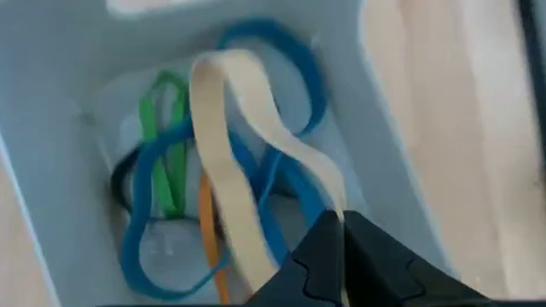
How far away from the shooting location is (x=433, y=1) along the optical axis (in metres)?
0.232

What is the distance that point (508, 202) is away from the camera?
0.714ft

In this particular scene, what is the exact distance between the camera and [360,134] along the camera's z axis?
181 mm

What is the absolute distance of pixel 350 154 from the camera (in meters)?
0.201

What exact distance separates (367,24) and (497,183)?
0.129 m

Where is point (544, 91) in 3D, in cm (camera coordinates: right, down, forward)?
(18.5, -4.2, 23.3)

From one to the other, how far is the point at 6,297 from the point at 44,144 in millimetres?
89

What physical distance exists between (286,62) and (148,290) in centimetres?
13.7

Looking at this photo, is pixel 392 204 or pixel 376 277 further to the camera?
pixel 392 204

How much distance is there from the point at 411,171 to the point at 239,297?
10.4 centimetres

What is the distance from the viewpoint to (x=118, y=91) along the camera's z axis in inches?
7.67

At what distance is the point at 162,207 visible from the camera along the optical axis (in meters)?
0.182

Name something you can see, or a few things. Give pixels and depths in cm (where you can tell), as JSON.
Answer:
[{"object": "wide tan band", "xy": [216, 157]}, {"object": "bin", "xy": [41, 122], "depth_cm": 14.1}]

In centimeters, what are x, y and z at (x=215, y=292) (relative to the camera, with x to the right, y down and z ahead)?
(-2.9, 7.0, 18.5)

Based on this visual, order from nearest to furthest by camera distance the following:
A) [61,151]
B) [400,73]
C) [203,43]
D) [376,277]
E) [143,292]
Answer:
[376,277] → [61,151] → [143,292] → [203,43] → [400,73]

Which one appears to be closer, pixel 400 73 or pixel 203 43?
pixel 203 43

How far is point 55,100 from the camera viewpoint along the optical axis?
159 millimetres

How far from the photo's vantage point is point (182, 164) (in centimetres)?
18.9
